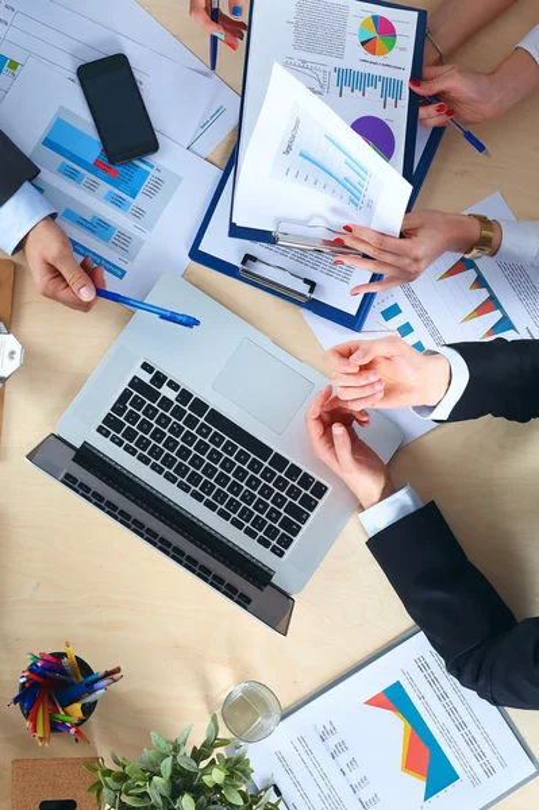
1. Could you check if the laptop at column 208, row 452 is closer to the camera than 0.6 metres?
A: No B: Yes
A
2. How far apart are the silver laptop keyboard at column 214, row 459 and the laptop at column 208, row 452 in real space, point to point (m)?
0.01 metres.
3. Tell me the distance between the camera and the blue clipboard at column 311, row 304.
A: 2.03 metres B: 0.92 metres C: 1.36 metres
C
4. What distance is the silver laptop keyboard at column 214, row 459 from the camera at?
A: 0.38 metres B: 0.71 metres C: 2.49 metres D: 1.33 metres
D
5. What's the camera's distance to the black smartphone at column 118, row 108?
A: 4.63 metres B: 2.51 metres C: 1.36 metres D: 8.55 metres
C
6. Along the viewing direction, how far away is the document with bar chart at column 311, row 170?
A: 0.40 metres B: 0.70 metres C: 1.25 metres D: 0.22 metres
C
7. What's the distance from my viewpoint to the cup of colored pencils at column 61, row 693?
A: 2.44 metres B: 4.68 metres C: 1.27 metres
C
